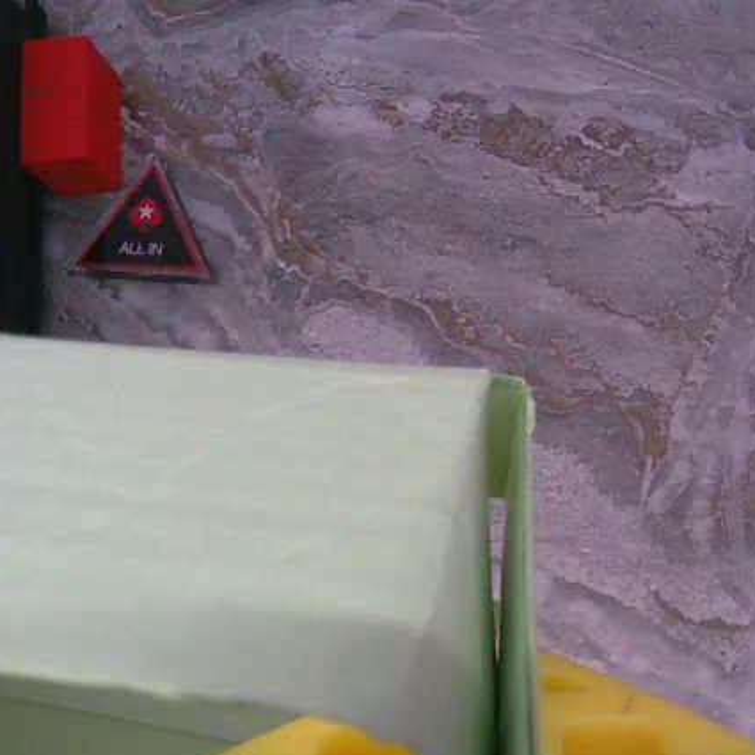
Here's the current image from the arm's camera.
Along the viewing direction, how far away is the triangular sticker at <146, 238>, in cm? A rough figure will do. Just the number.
31
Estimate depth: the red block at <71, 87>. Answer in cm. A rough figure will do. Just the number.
30
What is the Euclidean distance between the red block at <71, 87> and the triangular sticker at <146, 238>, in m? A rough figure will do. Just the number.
0.07
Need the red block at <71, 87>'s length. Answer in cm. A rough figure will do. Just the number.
7
